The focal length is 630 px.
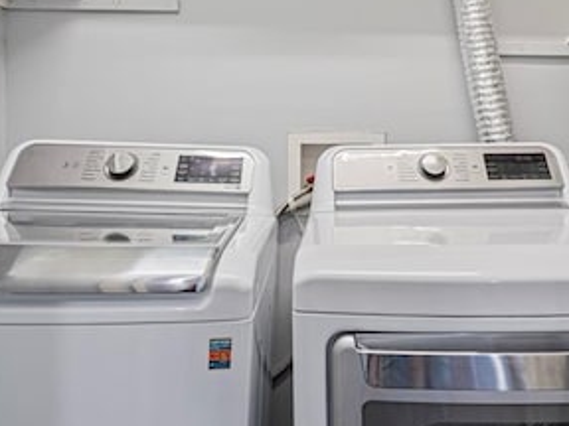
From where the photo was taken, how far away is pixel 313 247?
94 cm

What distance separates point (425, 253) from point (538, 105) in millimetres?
1167

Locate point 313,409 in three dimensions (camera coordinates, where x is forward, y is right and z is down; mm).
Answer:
(854, 40, 253)

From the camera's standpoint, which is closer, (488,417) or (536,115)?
(488,417)

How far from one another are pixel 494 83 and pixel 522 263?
96cm

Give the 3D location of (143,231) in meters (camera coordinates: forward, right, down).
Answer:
(1.18, -0.25, 0.03)

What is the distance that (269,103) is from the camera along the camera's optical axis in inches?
72.2

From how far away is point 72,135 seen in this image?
6.12 feet

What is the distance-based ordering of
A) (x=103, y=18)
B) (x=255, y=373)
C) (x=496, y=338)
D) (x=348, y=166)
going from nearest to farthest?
(x=496, y=338), (x=255, y=373), (x=348, y=166), (x=103, y=18)

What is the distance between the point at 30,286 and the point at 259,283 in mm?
338

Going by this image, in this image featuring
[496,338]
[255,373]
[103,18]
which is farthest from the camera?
[103,18]

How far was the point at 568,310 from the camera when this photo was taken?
0.80m

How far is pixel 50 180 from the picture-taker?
60.6 inches

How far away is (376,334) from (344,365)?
0.06 metres

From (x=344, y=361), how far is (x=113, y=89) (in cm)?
129

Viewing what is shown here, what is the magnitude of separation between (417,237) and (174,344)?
1.40ft

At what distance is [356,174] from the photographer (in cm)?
153

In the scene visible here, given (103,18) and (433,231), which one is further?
(103,18)

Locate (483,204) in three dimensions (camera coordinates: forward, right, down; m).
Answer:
(1.48, 0.48, -0.02)

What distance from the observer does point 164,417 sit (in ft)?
2.84

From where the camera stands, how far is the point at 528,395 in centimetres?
82

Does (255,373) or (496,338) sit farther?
(255,373)

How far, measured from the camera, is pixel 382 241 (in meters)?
0.99
